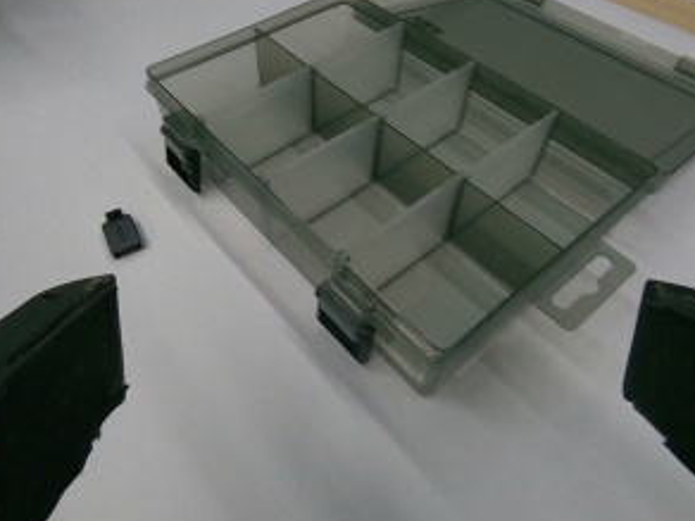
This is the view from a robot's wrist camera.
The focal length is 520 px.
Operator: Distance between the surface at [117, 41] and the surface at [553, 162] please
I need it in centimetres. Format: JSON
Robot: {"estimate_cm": 28.1}
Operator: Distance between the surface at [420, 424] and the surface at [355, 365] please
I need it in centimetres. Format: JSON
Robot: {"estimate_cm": 3.2}
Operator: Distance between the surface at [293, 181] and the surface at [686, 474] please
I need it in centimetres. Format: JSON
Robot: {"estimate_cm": 17.7}
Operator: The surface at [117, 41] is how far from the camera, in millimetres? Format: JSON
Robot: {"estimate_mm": 332}
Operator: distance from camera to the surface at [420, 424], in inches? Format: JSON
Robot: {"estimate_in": 7.5}
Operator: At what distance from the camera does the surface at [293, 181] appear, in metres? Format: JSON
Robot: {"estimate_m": 0.215}
